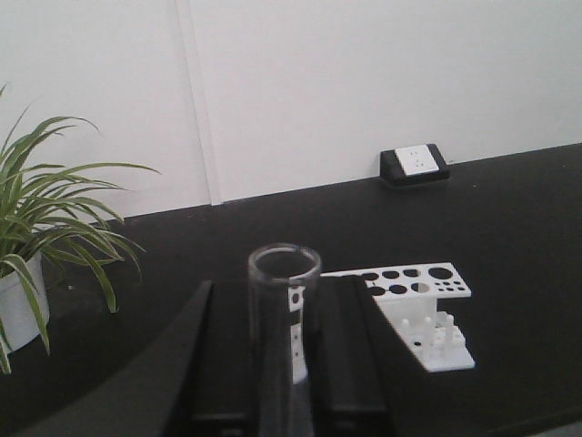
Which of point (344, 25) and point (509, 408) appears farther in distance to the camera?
point (344, 25)

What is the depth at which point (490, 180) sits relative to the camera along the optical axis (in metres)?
1.08

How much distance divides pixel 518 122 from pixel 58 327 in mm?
1163

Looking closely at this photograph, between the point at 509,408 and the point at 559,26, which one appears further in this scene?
the point at 559,26

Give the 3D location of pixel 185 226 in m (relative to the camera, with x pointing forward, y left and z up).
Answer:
(1.002, 0.215, -0.060)

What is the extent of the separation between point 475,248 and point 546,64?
0.63 metres

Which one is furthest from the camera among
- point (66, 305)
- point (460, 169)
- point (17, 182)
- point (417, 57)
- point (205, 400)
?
point (460, 169)

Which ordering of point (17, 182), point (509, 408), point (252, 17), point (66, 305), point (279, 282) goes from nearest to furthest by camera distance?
point (279, 282)
point (509, 408)
point (17, 182)
point (66, 305)
point (252, 17)

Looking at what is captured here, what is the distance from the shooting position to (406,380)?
78 mm

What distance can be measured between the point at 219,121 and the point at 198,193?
0.606ft

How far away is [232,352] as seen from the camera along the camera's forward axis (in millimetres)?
88

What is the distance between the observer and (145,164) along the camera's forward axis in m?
1.02

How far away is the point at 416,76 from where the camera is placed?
3.570 ft

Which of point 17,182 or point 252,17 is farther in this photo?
point 252,17

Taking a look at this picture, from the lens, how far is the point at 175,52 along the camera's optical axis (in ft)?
3.14

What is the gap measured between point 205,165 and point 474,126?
0.70 metres

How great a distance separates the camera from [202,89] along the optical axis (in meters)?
1.00

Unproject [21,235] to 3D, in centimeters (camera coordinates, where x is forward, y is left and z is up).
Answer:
(63.5, 36.5, -5.0)

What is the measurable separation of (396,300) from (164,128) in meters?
0.67

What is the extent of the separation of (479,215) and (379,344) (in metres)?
0.93

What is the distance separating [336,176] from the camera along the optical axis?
1150 mm

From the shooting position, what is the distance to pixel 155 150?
1.03 meters

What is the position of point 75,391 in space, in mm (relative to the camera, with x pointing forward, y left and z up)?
(587, 268, -250)
